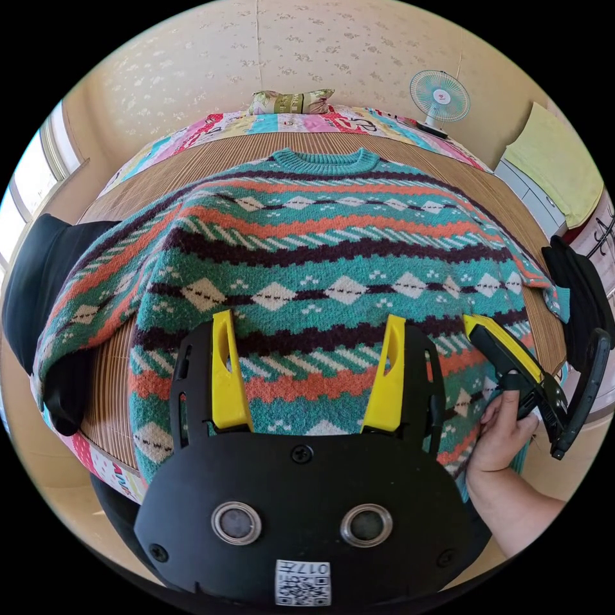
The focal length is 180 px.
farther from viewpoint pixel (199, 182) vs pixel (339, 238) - Pixel (199, 182)
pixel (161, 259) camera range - 17.5cm
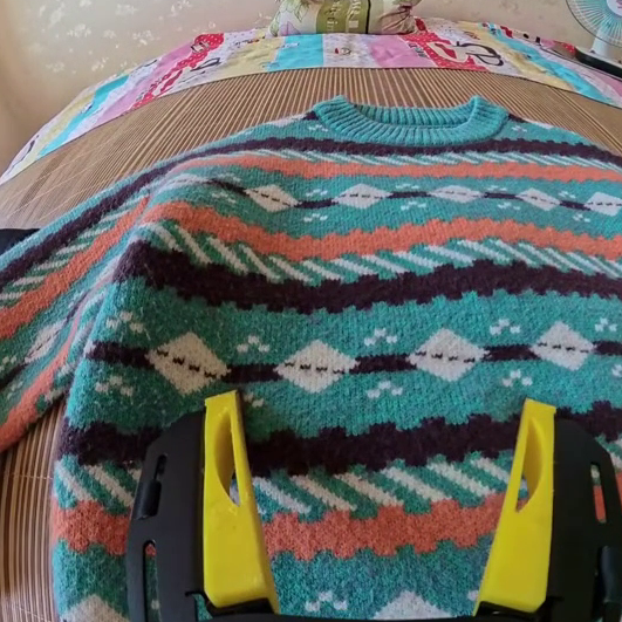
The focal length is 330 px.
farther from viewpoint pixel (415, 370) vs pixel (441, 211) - Pixel (441, 211)
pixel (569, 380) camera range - 17.4cm
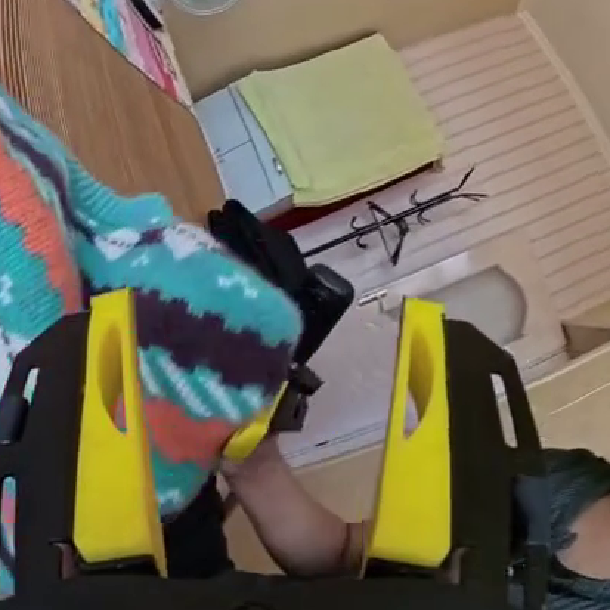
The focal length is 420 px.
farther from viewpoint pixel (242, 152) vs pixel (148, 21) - Pixel (242, 152)
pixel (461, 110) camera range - 329.6cm
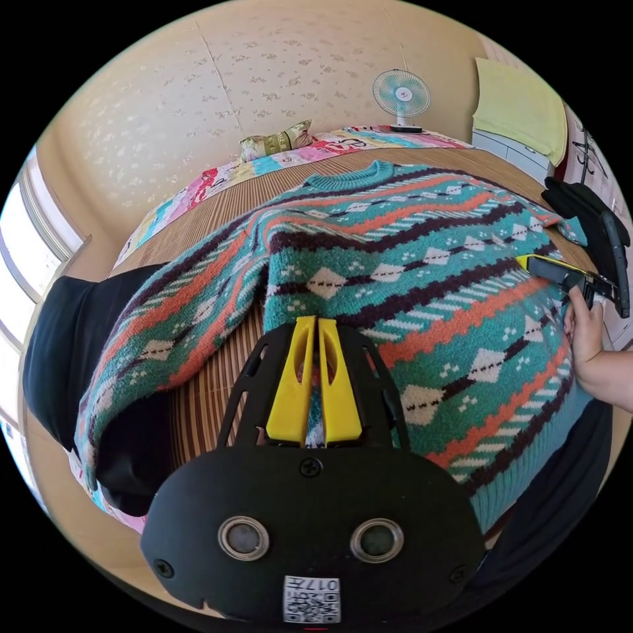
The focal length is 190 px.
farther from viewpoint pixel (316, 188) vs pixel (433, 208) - Pixel (316, 188)
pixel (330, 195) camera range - 39.5cm
